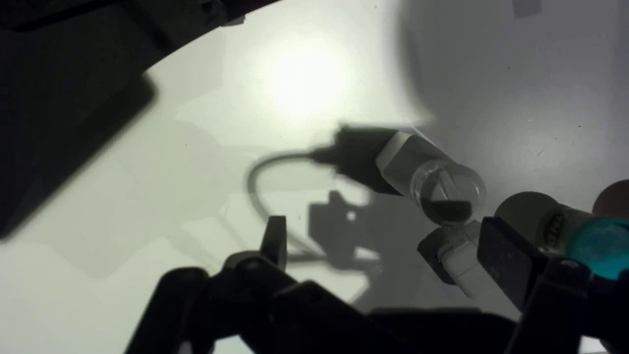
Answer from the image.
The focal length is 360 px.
Identify the one closer to the camera: the teal pot at pixel (602, 245) or the cap at pixel (453, 193). Answer in JSON. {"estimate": "cap"}
how far away is the cap at pixel (453, 193) from the teal pot at pixel (602, 245)
(in millimeters) Answer in JSON. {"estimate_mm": 139}
Kindly provide the distance between pixel (5, 103) and pixel (55, 153). (in millimeters) Answer in JSON. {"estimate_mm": 60}
Compute the norm of the vector from pixel (304, 19) to pixel (249, 108). (in millimeters) Answer in JSON. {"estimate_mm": 81}
